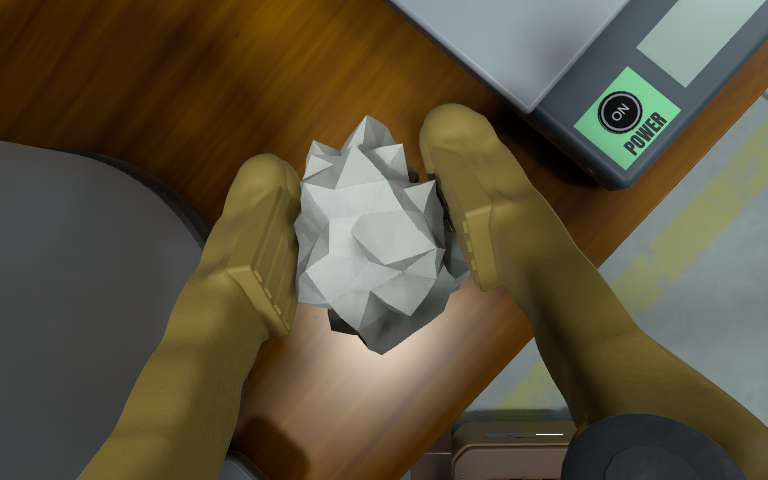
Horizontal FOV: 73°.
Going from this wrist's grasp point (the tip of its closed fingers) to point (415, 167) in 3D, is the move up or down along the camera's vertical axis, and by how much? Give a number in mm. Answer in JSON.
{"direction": "up", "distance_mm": 29}

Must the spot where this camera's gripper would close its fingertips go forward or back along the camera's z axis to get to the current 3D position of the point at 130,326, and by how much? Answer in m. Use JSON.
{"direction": "forward", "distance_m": 0.083}

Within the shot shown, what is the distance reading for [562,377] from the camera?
78 mm

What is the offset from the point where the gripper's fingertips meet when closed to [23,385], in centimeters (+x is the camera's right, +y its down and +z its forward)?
(-10.7, 6.0, 2.7)

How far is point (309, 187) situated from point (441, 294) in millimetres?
39

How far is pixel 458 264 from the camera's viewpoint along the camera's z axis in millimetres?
125

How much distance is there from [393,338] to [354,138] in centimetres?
4.7

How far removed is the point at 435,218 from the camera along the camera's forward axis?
0.362ft

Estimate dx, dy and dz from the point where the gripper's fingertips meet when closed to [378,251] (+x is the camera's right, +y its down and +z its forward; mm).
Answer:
(3, 17, -34)

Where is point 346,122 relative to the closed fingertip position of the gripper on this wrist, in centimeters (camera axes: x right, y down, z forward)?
(-1.9, -5.7, 18.5)

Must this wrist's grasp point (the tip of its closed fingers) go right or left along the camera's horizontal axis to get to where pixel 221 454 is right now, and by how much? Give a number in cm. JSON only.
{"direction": "left", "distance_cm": 2.4}

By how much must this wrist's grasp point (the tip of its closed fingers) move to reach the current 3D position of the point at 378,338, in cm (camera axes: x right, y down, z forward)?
(0.3, 3.8, -1.6)

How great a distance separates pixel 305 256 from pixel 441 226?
0.105 feet

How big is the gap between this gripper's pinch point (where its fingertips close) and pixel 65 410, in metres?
0.133

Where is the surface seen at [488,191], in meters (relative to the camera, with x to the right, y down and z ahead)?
(0.020, -0.009, 0.100)

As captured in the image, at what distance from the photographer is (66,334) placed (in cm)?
18.4

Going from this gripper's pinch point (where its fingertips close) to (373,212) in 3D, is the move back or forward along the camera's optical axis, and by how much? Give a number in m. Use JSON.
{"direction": "back", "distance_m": 0.029}

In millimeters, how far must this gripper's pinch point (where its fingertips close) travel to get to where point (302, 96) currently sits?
207

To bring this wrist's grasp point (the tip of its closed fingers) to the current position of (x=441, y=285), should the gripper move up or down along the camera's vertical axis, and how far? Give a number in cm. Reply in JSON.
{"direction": "down", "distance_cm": 2.6}

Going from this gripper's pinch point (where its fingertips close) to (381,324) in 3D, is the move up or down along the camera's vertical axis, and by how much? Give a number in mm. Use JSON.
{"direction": "down", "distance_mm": 34}
